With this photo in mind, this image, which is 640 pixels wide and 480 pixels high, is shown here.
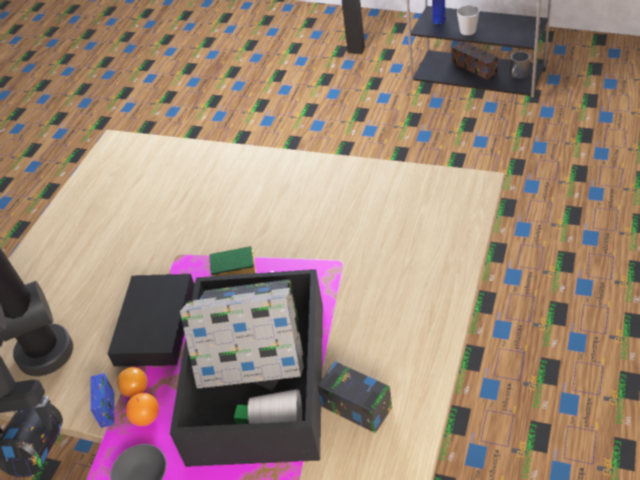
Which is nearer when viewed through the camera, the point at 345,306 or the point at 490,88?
the point at 345,306

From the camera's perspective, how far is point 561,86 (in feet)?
10.690

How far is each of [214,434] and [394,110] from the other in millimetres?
2069

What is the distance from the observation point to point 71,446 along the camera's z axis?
235.6 cm

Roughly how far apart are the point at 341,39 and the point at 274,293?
7.793ft

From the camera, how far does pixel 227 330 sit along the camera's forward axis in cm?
155.5

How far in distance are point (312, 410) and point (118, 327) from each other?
1.732 feet

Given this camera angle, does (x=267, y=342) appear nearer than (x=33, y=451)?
No

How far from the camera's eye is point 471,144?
3077 millimetres

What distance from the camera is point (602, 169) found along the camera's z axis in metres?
2.892

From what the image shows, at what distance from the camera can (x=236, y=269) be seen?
1.859 meters

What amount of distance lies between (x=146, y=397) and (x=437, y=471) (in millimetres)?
902

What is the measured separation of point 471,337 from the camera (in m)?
2.451

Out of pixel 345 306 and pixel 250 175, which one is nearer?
pixel 345 306

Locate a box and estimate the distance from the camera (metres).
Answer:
(355, 396), 1.534 metres

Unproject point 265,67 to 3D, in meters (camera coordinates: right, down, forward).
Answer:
(-0.242, -0.766, 3.622)

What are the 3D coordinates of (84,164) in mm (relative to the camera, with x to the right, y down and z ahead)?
(-655, -210, 2268)

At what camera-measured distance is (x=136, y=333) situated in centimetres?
174.8
